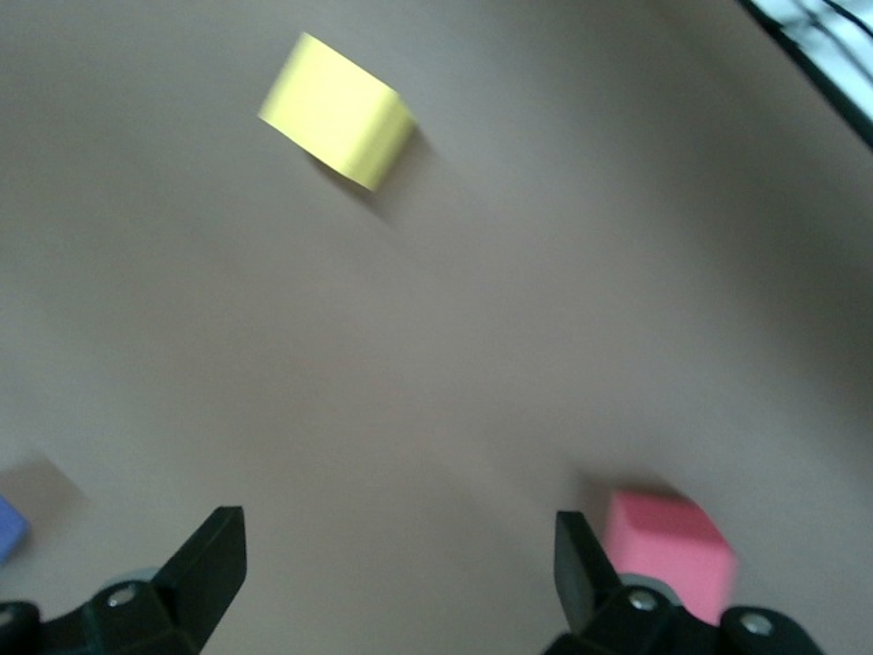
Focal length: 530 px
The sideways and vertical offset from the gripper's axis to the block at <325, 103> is 57 millimetres to the left and 178 millimetres up.
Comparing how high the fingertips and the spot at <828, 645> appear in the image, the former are higher.
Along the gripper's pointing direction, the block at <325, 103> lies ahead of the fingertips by 179 millimetres.
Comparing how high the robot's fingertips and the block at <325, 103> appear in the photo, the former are lower.
